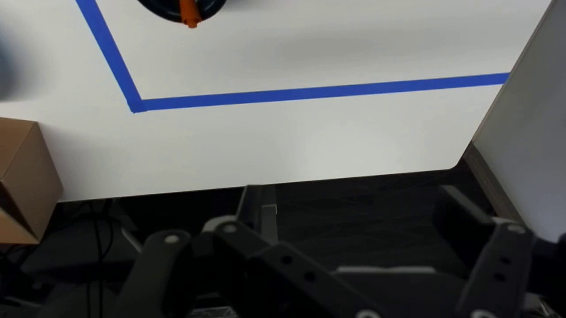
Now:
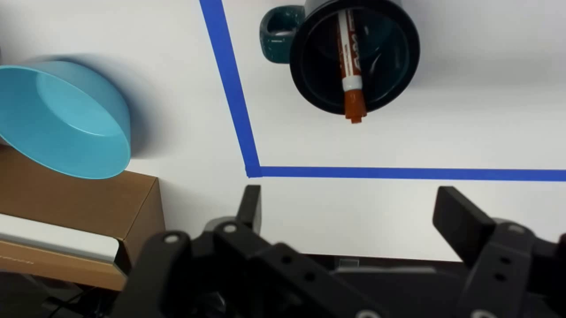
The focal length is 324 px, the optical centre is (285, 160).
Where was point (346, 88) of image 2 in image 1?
out of view
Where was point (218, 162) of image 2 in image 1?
[98, 98]
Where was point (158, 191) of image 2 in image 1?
[41, 137]
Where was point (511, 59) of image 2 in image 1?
out of view
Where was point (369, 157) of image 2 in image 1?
[241, 80]
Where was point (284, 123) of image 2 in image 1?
[153, 50]
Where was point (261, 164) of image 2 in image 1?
[142, 97]
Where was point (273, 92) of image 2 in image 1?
[133, 16]
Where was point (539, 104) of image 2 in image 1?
[363, 18]
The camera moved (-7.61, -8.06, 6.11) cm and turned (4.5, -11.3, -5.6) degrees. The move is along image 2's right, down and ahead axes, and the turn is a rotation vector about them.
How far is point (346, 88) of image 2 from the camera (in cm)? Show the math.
Match in image 1: out of view, so can't triangulate
Depth by eye ≈ 28.2 cm
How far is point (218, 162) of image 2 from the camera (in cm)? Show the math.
Match in image 1: (98, 98)
Lens distortion: small
Corrected for the turn = (98, 98) rotated by (-4.5, 11.3, 5.6) degrees = (182, 115)
Parallax in y = 115 - 162 = -47 px
Pixels from centre = 115 - 160 = -45 px
Depth = (focal length · move down - pixels from centre · move ahead) / parallax = (324 · (-8.06) - (-45) · 6.11) / (-47) = (-2611.44 - (-274.95)) / (-47) = -2336.49 / (-47) = 49.7 cm
